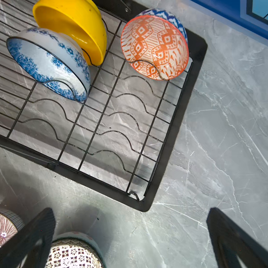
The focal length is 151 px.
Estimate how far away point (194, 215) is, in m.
0.296
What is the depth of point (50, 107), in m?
0.285
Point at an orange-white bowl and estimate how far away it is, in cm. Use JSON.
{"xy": [154, 44], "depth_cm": 28.6}
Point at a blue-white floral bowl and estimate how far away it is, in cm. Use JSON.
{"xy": [47, 62], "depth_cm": 25.9}
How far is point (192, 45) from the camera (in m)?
0.274
